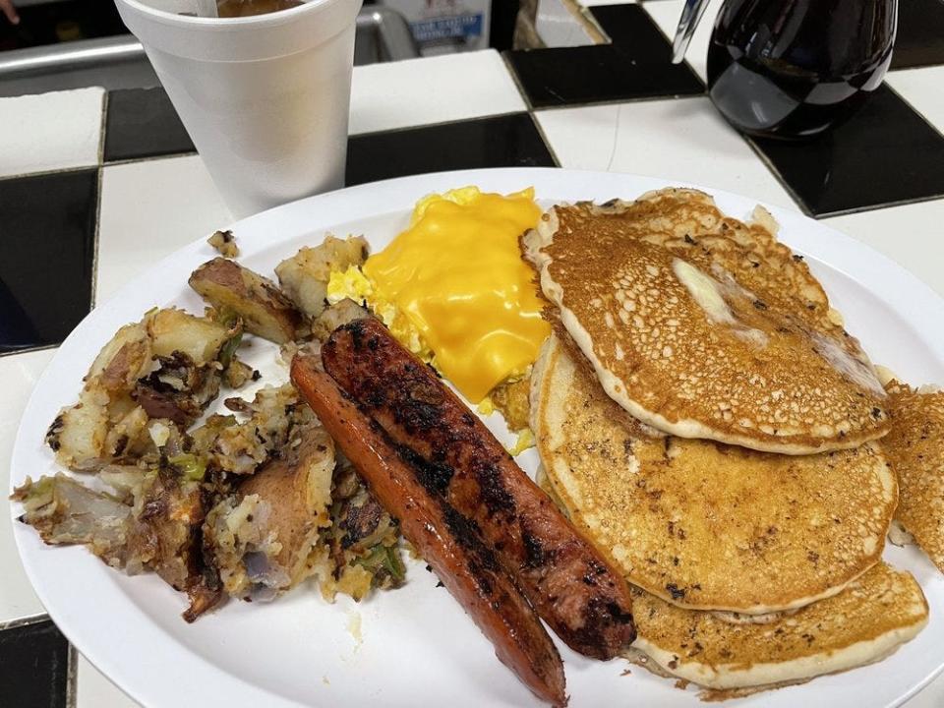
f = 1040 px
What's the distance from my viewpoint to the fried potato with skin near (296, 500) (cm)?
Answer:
around 27.7cm
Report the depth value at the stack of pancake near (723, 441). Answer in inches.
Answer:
around 11.5in
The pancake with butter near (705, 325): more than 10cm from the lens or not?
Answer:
yep
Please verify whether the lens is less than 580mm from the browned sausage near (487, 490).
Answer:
yep
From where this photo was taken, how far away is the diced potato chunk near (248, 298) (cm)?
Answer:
around 32.2cm
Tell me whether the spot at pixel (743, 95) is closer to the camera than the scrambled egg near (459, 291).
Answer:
nope
